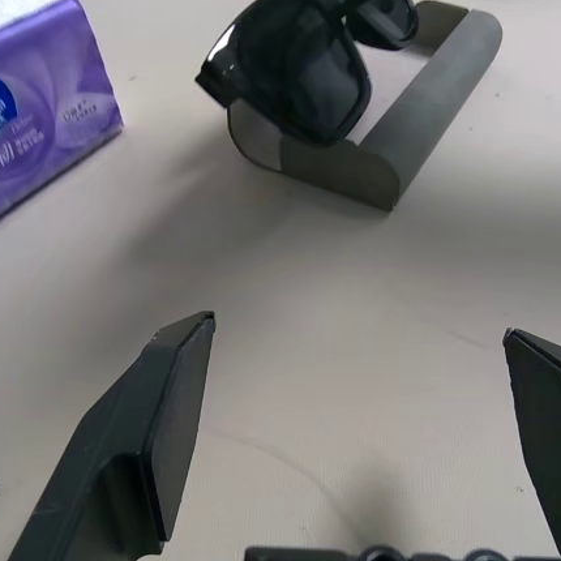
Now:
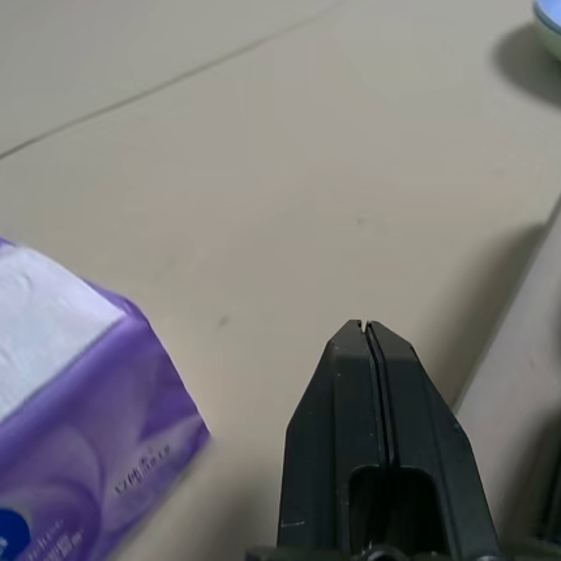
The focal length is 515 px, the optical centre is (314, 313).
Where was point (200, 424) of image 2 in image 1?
[115, 106]
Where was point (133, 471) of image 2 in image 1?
[74, 109]
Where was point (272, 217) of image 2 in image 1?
[172, 25]
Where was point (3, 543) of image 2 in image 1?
[3, 104]
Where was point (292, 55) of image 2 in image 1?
out of view
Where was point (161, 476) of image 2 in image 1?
[90, 129]
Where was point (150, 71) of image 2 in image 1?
out of view
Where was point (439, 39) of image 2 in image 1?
out of view
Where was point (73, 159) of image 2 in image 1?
out of view
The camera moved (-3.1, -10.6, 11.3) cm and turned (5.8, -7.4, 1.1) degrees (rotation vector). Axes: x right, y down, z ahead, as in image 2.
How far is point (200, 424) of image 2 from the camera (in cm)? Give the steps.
In image 1: (115, 106)
Lens distortion: small
With the camera's turn undone = (115, 106) rotated by (-5.8, 7.4, -1.1) degrees = (190, 174)
Parallax in y = 174 - 424 = -250 px
Pixels from centre = 174 - 313 = -139 px
Depth = (focal length * move down - pixels from centre * move ahead) / parallax = (515 * (-10.6) - (-139) * 11.3) / (-250) = (-5459 - (-1570.7)) / (-250) = -3888.3 / (-250) = 15.6 cm
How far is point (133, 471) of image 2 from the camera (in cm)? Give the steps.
In image 1: (74, 109)
Lens distortion: small
With the camera's turn undone = (74, 109) rotated by (-5.8, 7.4, -1.1) degrees = (154, 179)
Parallax in y = 179 - 471 = -292 px
Pixels from centre = 179 - 313 = -134 px
Depth = (focal length * move down - pixels from centre * move ahead) / parallax = (515 * (-10.6) - (-134) * 11.3) / (-292) = (-5459 - (-1514.2)) / (-292) = -3944.8 / (-292) = 13.5 cm
